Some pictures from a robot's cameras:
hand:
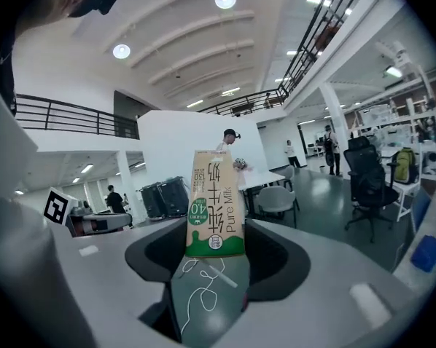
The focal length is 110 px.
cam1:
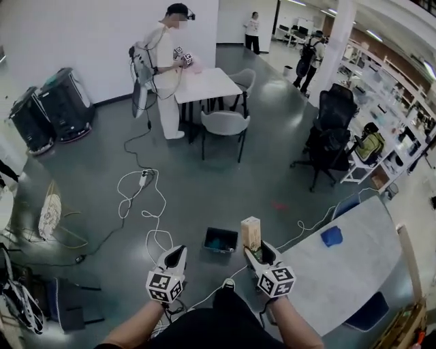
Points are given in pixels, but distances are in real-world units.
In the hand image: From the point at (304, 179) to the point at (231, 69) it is 5.97 m.
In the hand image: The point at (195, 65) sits 3.66 m from the camera.
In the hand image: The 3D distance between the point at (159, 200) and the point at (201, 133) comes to 2.22 m.
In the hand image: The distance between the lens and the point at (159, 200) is 2.85 m.
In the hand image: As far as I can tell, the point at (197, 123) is 2.91 m from the camera.
